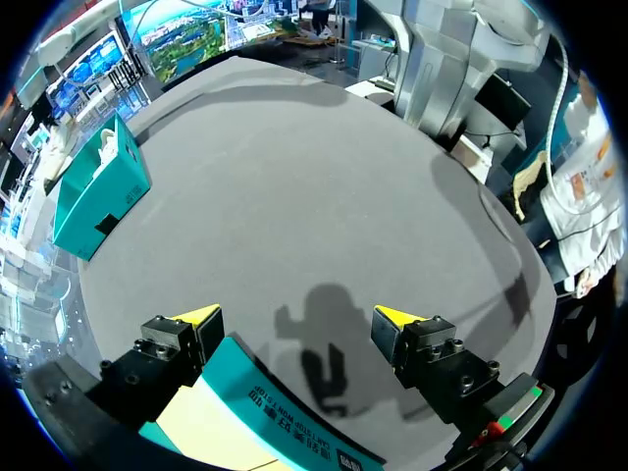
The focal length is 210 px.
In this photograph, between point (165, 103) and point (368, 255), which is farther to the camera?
point (165, 103)

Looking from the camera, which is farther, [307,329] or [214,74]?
[214,74]

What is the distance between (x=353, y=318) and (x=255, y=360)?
16.1cm

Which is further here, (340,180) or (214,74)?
(214,74)

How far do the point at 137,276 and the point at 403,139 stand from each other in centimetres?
66.3

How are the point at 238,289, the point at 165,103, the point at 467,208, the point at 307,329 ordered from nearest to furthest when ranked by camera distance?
the point at 307,329, the point at 238,289, the point at 467,208, the point at 165,103

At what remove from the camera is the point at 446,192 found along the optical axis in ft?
1.19

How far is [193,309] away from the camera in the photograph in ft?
0.96

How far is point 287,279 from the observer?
31.1 cm

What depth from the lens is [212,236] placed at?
0.34 m

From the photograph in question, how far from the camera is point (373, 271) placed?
310 mm

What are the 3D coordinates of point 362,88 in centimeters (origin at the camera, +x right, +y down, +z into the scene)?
(29.0, -77.1, 87.0)

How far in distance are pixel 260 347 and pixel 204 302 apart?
0.12 meters

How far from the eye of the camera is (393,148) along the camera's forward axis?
0.41m

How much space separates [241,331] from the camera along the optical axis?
0.918 feet

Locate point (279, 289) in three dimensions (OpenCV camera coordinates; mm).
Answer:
(-43, 83, 304)

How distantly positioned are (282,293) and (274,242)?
0.274 ft

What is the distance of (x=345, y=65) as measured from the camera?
195.6 cm

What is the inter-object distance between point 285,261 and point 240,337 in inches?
5.45

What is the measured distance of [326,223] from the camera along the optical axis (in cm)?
34.4

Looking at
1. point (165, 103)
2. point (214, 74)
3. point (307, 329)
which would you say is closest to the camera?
point (307, 329)

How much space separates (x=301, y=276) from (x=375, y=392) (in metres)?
0.22

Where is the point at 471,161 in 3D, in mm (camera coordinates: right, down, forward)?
(745, -334, 681)
